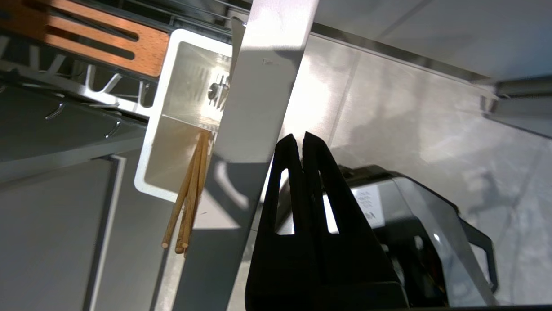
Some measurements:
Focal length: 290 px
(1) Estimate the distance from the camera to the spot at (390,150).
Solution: 892mm
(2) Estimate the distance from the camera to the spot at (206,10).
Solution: 583mm
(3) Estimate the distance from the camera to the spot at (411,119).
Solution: 881mm
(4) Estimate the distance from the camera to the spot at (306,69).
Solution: 881mm
